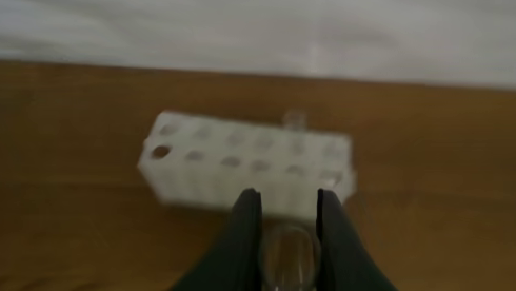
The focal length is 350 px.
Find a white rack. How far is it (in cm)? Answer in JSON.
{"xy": [217, 168], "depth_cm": 30.7}
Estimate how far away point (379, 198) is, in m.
0.38
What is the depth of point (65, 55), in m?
0.46
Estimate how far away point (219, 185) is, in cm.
33.1
